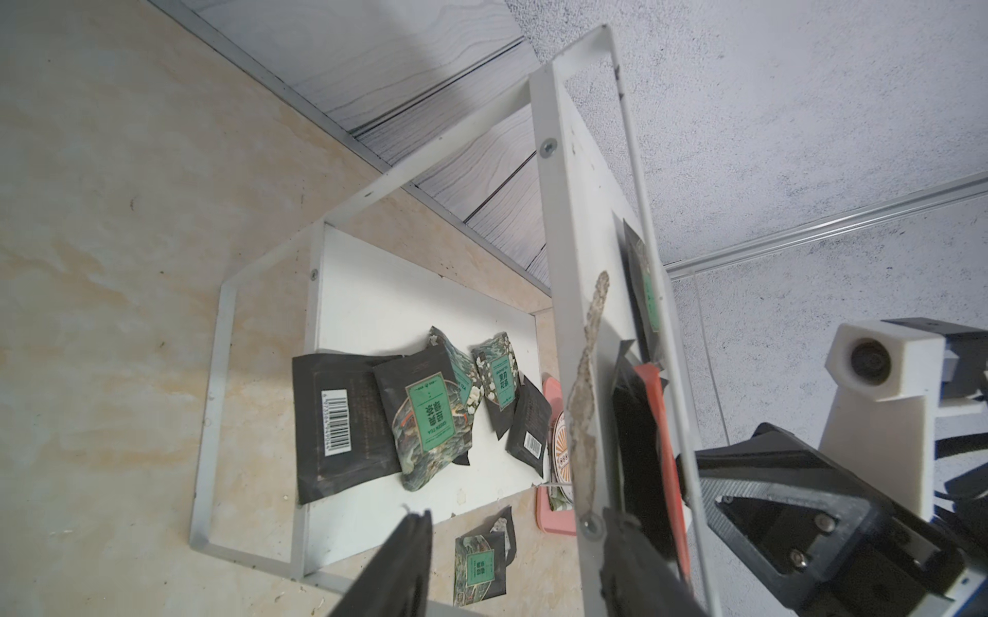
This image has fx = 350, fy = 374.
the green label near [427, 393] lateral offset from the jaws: left 6.0 cm
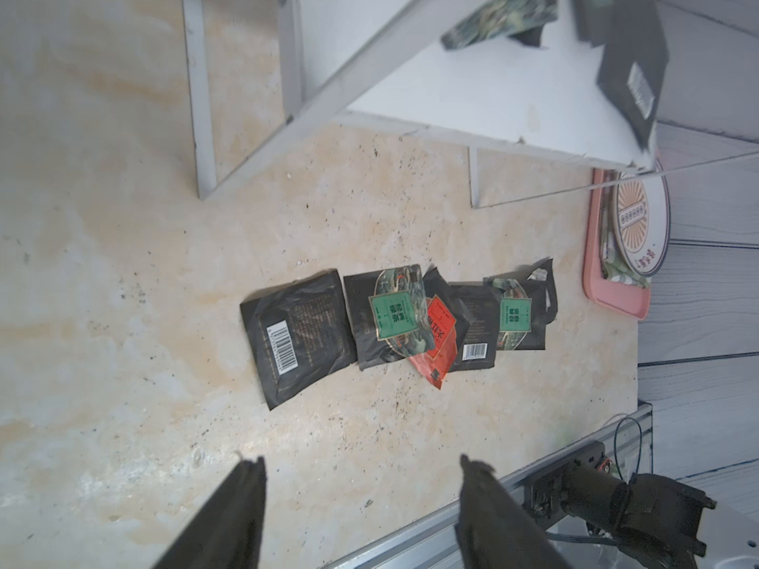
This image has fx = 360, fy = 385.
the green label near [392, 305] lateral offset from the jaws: right 3.8 cm
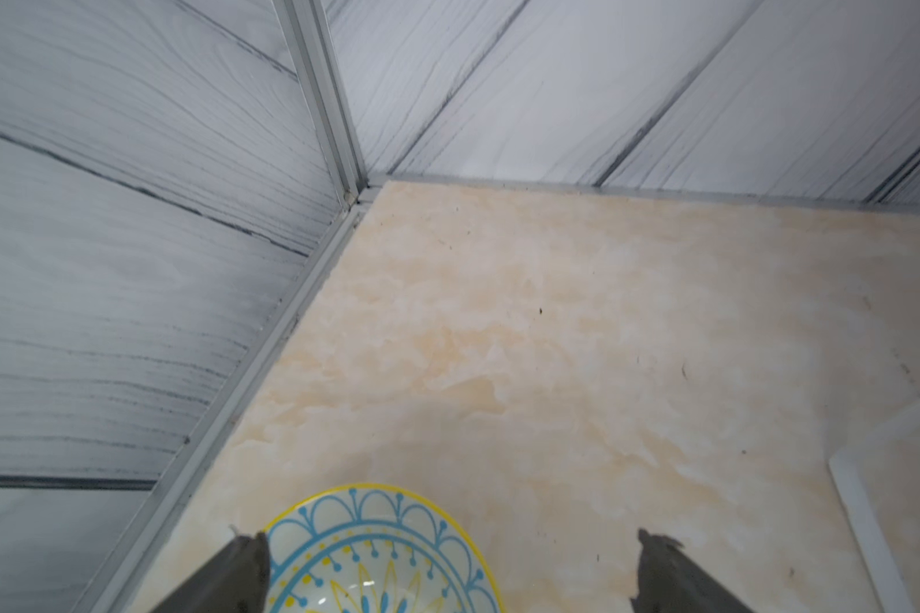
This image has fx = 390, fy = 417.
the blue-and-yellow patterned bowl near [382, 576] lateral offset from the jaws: left 2.5 cm
